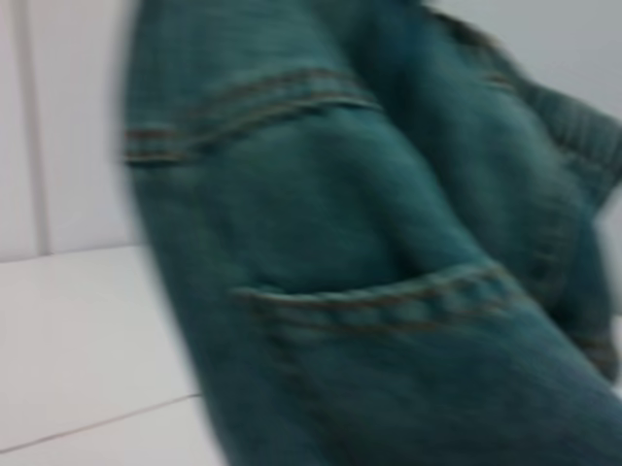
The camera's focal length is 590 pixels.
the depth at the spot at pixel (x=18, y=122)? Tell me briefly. Around 773 millimetres.
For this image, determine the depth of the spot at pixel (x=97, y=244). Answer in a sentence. The depth is 907 millimetres.
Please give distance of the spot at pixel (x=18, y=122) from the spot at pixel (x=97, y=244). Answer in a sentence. I'd say 215 millimetres.
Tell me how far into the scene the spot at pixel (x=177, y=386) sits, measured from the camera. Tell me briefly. Depth: 441 millimetres.
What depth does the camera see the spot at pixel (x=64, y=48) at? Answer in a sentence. The depth is 771 millimetres.
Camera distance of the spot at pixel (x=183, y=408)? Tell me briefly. Approximately 406 millimetres.
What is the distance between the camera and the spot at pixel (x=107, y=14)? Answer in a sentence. The camera is 786 millimetres from the spot at pixel (x=107, y=14).
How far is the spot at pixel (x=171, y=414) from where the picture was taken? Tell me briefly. Close to 398 millimetres.
